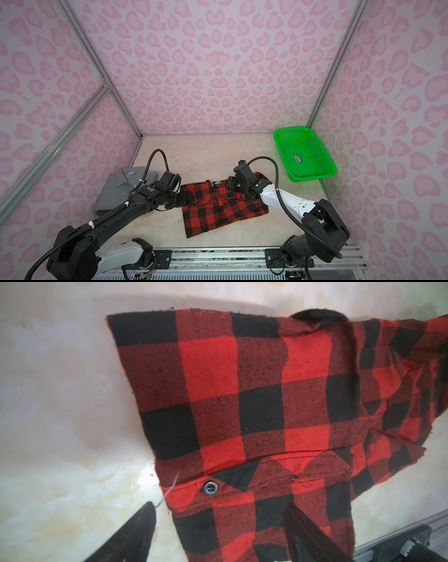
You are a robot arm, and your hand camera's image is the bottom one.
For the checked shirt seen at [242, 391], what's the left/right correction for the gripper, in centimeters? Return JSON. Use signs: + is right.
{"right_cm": 2}
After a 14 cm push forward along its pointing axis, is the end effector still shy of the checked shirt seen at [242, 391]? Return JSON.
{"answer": false}
